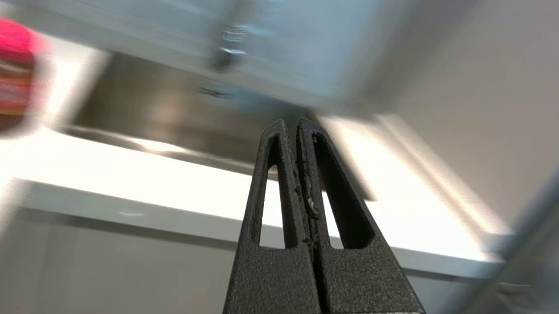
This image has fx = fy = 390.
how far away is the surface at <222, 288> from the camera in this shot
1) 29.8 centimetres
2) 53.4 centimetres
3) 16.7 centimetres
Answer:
2) 53.4 centimetres
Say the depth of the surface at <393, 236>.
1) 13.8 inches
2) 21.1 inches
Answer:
2) 21.1 inches
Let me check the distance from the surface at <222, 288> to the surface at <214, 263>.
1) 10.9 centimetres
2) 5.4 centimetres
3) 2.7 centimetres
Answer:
2) 5.4 centimetres
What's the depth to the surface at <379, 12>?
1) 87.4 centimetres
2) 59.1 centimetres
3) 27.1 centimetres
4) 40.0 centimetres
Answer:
1) 87.4 centimetres
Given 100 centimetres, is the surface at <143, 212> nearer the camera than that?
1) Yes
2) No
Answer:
1) Yes
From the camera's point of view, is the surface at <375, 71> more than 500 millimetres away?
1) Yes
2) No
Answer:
1) Yes
